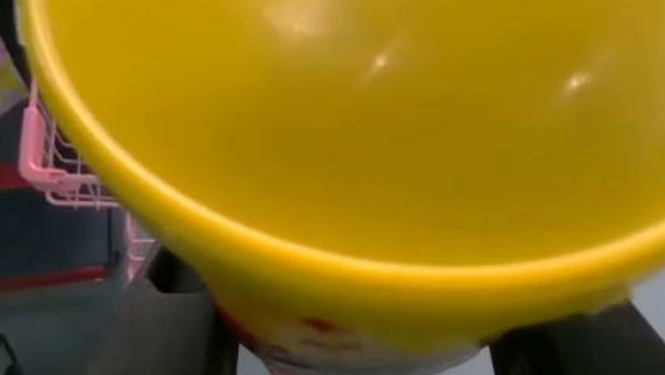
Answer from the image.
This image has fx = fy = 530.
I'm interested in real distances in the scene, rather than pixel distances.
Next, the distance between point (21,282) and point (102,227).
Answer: 7 inches
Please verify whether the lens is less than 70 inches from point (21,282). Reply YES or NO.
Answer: YES
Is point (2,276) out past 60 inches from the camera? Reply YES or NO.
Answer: NO
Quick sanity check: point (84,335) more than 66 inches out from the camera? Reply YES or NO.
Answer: NO
